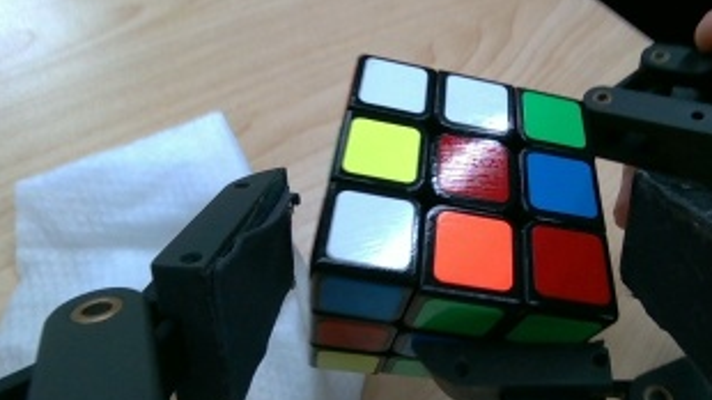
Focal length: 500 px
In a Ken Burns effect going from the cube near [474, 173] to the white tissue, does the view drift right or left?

left

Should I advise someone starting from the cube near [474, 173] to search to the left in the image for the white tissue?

yes

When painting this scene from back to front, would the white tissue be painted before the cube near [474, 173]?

yes

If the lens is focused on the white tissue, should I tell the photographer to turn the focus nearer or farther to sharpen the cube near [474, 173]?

nearer

